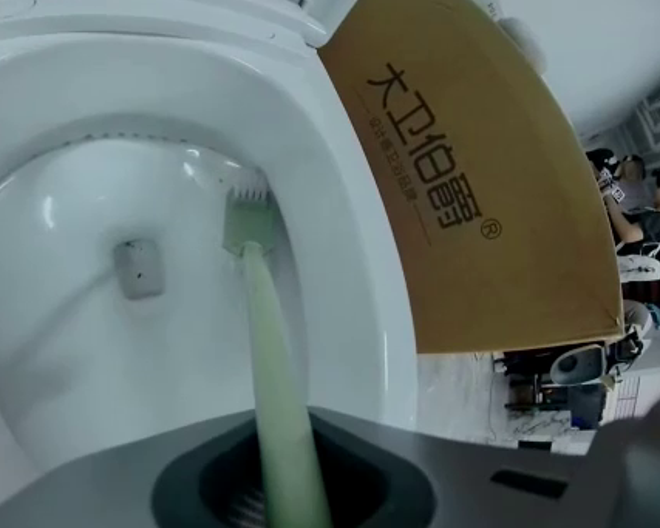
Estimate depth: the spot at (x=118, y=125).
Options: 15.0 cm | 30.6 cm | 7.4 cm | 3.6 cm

15.0 cm

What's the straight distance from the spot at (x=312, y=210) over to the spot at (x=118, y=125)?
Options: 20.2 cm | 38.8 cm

20.2 cm

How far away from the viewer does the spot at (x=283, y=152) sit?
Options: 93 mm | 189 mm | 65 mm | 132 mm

189 mm

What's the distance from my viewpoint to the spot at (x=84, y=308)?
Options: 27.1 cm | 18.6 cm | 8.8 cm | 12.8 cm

18.6 cm

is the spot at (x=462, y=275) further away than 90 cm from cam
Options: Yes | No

No

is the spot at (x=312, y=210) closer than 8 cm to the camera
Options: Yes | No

No

